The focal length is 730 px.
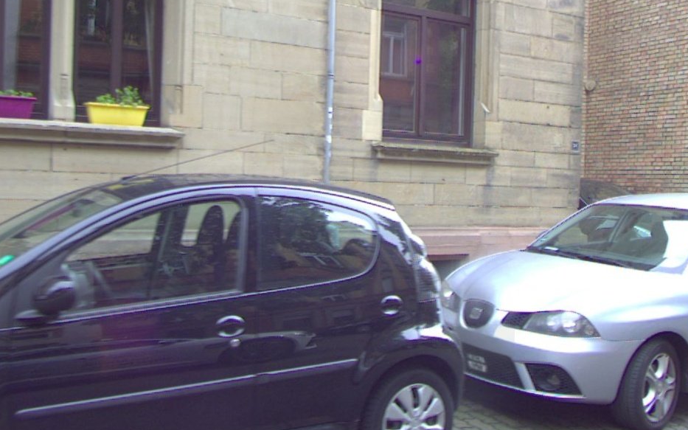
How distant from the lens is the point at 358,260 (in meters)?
3.66

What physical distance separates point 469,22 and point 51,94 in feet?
15.8

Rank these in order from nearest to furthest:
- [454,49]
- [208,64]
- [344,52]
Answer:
[208,64] < [344,52] < [454,49]

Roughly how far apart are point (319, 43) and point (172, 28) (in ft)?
4.82

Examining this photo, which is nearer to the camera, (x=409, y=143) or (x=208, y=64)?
(x=208, y=64)

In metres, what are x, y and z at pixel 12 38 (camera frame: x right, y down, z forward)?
(-4.61, -2.35, 9.68)

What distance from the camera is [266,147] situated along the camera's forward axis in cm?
666

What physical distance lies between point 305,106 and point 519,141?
9.79ft

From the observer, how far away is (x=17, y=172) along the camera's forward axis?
17.9ft

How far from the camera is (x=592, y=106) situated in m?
15.6

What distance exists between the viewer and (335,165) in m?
7.27

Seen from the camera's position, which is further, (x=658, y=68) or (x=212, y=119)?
(x=658, y=68)

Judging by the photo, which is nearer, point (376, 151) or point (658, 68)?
point (376, 151)

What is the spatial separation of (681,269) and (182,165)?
388cm

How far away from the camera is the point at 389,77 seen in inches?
449

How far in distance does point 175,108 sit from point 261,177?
102 cm

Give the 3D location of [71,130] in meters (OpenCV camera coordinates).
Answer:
(-2.19, -0.65, 5.64)

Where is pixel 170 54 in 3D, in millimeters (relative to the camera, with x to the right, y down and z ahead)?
(-1502, -1329, 6129)

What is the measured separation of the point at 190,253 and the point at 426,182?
14.1ft

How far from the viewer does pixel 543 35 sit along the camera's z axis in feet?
28.6

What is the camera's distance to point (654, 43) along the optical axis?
1436cm

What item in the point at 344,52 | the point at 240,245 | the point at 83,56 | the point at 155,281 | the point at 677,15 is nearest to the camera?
the point at 240,245

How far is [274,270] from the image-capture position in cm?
468
